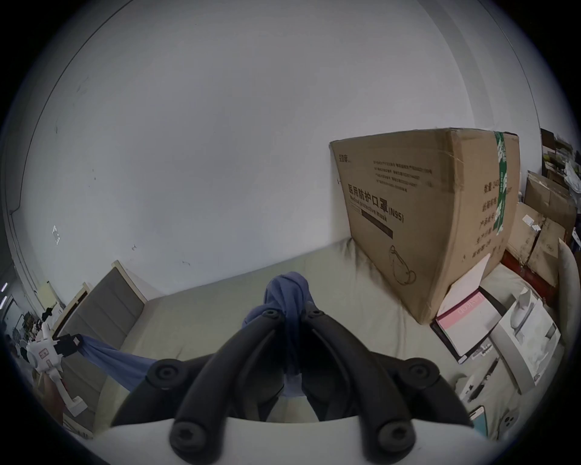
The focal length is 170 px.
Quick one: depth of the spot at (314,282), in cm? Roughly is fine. 68 cm
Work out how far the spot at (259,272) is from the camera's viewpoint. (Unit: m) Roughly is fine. 0.86 m
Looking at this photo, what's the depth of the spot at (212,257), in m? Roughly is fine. 0.86 m
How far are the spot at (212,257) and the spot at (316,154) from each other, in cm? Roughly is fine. 74 cm
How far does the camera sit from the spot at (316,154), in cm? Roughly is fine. 72 cm
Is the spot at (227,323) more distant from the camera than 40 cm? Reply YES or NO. YES
